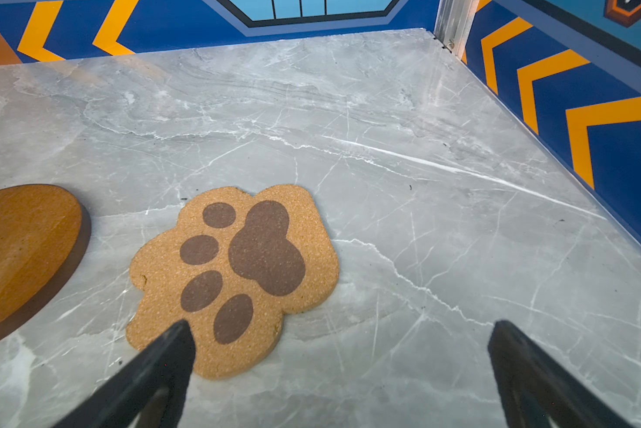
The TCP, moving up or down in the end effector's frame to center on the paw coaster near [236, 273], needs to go 0.046 meters down.
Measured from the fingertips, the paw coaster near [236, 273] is 0.111 meters away.
